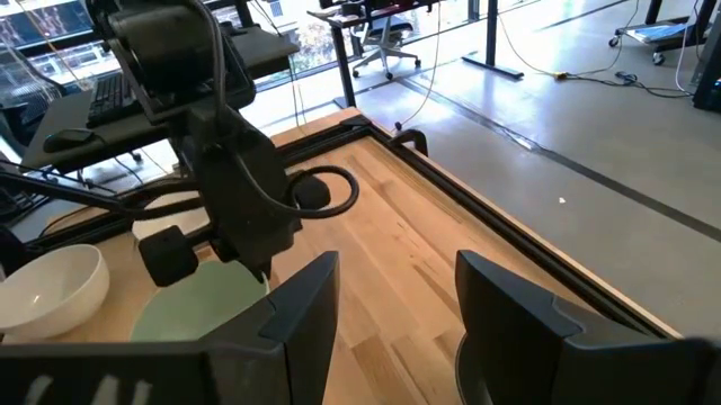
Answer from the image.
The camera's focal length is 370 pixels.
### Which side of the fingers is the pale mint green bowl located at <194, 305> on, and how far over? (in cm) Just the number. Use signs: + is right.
-22.8

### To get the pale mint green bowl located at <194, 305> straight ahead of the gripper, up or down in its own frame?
down

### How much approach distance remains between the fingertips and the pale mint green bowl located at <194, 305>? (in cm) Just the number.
28.8

